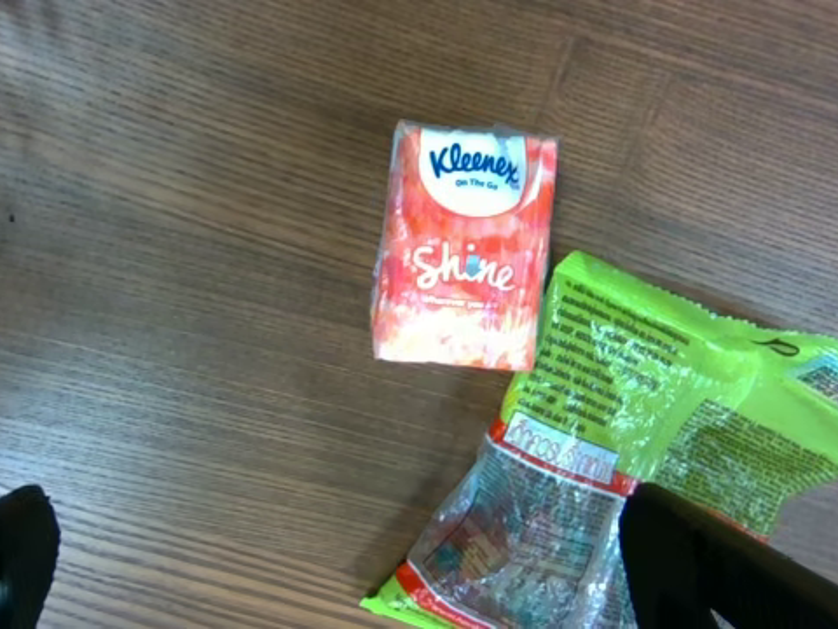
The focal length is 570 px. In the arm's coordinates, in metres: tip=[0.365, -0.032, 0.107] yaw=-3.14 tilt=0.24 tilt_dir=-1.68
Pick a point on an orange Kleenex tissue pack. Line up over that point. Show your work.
Orange Kleenex tissue pack: pixel (468, 245)
Where the gripper would land: (329, 335)
Offset right in the picture ~ 0.042 m
Offset up in the picture ~ 0.038 m
Picture right, in the arm's axes = (cos(yaw), sin(yaw)) = (cos(-3.14), sin(-3.14)) = (-1.000, -0.002)
Picture up, in the arm's axes = (-sin(yaw), cos(yaw)) = (0.002, -1.000)
Move = offset right * picture right + offset up * picture up = 0.042 * (-1.000, -0.002) + 0.038 * (0.002, -1.000) = (-0.042, -0.038) m
Goal = tip + move = (0.365, -0.032) + (-0.042, -0.038) = (0.323, -0.070) m
Distance to move = sqrt((-0.042)**2 + (-0.038)**2) = 0.057 m
Lined up before the move (within 0.02 m)? 0.057 >= 0.02, so no
